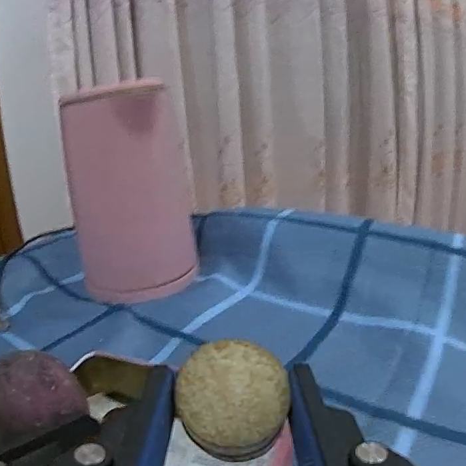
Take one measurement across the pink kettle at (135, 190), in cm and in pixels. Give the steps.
Physical size: about 12.3 cm
Edges: (71, 200), (185, 183)
Size in pixels = sqrt((185 - 71)^2 + (200 - 183)^2) = 115 px
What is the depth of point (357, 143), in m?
1.34
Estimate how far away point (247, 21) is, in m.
1.00
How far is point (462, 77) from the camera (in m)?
1.45
